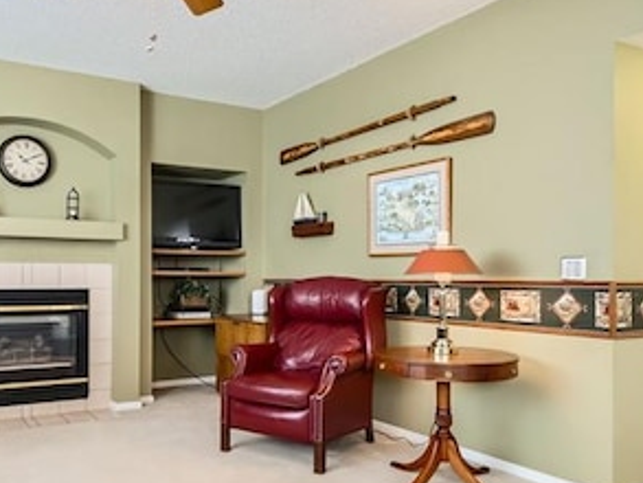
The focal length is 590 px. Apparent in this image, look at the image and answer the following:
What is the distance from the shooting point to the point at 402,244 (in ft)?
13.5

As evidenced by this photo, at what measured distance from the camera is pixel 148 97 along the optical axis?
5.06 meters

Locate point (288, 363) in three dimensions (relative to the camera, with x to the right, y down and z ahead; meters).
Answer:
(-0.23, 0.80, 3.83)

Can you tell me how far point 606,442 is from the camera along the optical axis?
2925mm

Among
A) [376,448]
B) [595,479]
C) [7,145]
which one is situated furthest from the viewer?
[7,145]

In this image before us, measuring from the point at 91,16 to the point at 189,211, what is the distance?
2194mm

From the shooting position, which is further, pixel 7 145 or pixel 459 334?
pixel 7 145

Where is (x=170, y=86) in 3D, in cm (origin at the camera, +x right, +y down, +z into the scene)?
(-129, -129, 496)

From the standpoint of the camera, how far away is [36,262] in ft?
14.4

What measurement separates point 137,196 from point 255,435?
2.17 meters

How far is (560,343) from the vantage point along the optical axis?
3.15 m

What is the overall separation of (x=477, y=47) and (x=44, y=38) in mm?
2734

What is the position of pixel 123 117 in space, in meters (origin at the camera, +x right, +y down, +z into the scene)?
(-1.61, -0.99, 4.71)

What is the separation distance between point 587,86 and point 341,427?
7.14 feet

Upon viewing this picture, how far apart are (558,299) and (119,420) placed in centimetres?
305

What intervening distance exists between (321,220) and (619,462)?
270cm

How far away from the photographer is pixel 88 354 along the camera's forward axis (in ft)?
14.9

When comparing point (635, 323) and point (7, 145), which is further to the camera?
point (7, 145)

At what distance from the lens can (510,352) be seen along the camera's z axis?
334 centimetres

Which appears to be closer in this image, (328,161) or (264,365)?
(264,365)

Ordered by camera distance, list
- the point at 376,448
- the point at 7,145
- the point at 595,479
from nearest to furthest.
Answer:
1. the point at 595,479
2. the point at 376,448
3. the point at 7,145

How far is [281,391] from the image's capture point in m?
3.32

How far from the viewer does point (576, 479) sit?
9.90 feet
